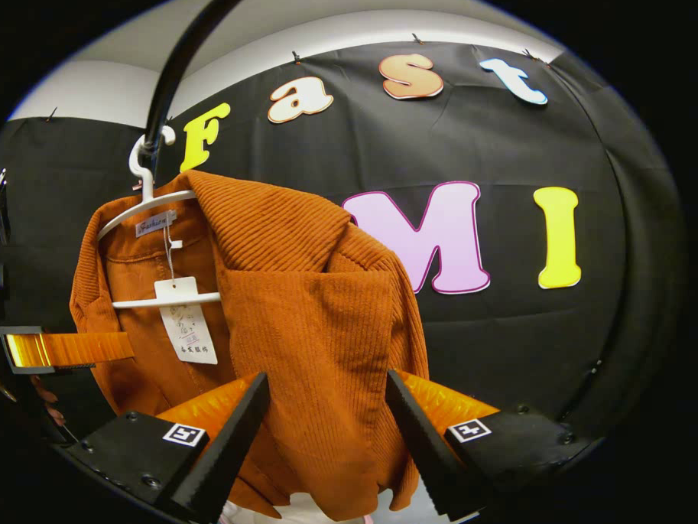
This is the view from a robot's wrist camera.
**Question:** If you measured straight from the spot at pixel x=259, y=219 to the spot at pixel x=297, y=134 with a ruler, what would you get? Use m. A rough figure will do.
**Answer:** 0.64

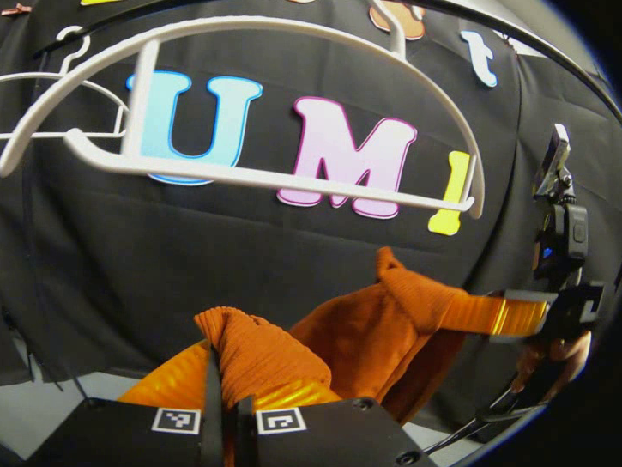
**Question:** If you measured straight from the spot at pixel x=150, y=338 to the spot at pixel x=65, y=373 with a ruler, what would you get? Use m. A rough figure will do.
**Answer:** 0.47

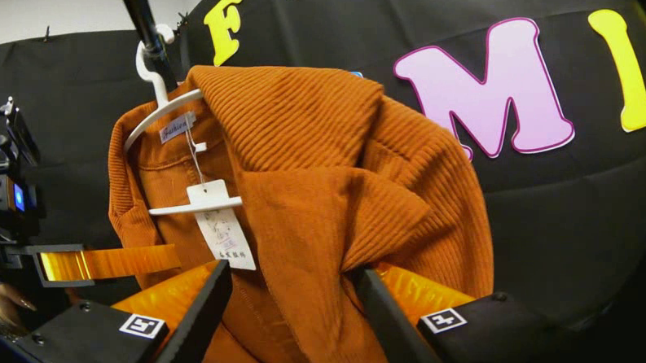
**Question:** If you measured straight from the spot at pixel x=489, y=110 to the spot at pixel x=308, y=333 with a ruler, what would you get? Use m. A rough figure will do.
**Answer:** 0.49

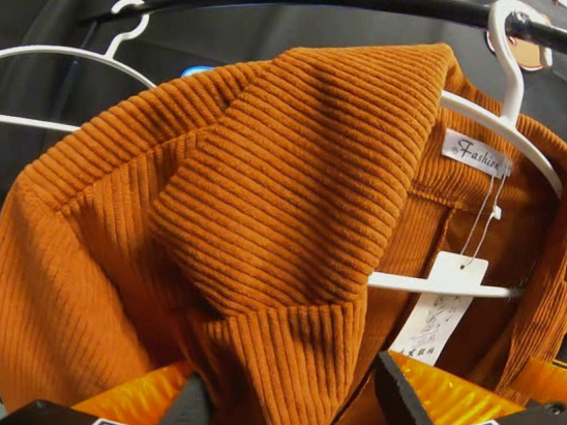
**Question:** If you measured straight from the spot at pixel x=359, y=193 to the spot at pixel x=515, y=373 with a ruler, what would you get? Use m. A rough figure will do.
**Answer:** 0.17

